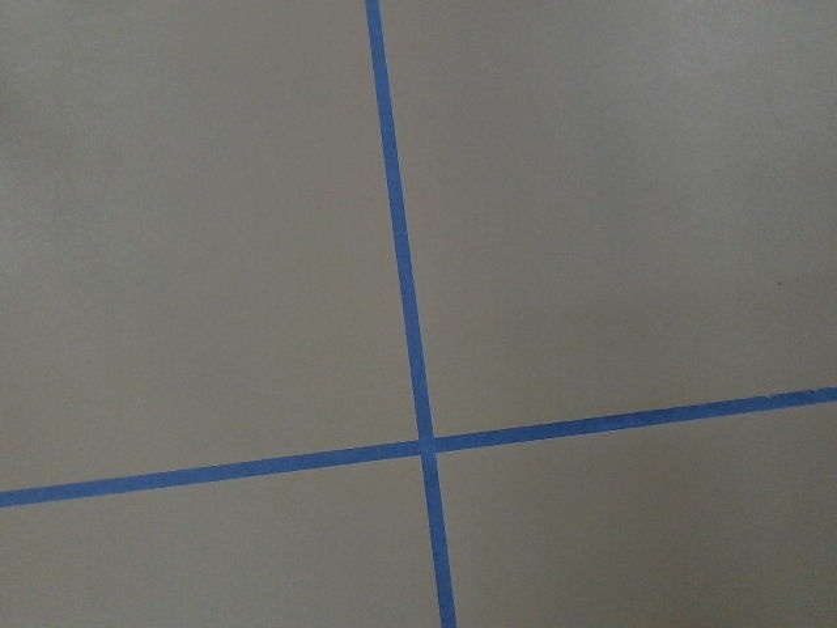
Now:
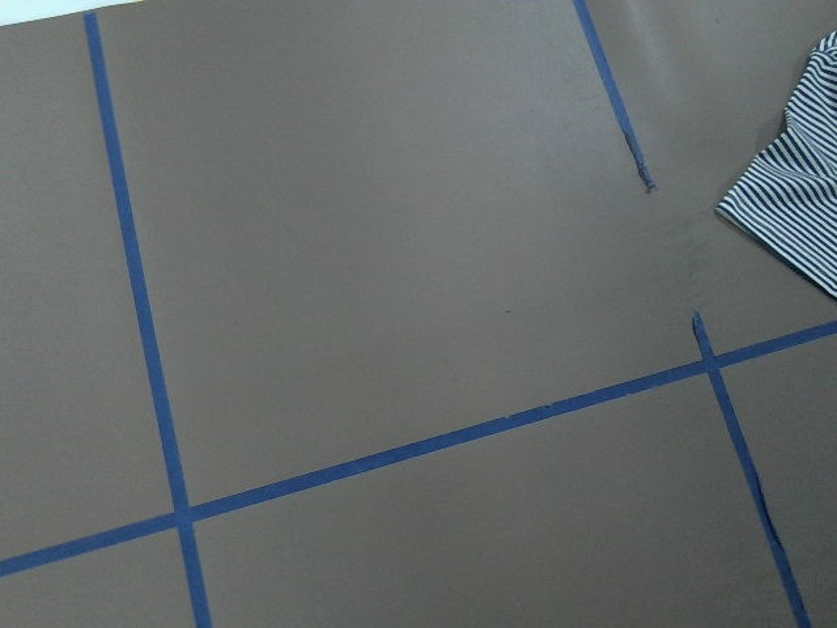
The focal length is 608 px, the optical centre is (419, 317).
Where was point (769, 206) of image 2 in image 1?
out of view
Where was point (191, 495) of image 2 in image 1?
[436, 425]
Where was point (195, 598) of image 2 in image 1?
[432, 527]
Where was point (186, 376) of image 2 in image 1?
[439, 306]
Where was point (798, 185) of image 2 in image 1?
out of view
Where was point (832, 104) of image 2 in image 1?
out of view
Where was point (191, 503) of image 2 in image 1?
[435, 433]
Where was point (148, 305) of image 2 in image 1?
[407, 228]
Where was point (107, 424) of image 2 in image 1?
[360, 343]
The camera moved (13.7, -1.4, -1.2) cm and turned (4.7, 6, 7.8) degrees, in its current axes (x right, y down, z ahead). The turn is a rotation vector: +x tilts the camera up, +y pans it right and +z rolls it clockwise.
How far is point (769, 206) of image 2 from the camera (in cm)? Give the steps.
Match in image 1: out of view, so can't triangulate
Estimated depth ~ 50.8 cm
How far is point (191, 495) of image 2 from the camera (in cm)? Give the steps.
Match in image 1: (436, 425)
Lens distortion: small
Without the rotation = (436, 425) rotated by (-4.7, -6, -7.8) degrees = (390, 478)
Disparity in x = 390 - 191 = 199 px
Pixels from centre = 390 - 419 = -29 px
Depth = (focal length * move right - pixels from centre * move ahead) / disparity = (608 * 13.7 - (-29) * (-1.2)) / 199 = (8329.6 - 34.8) / 199 = 8294.8 / 199 = 41.7 cm
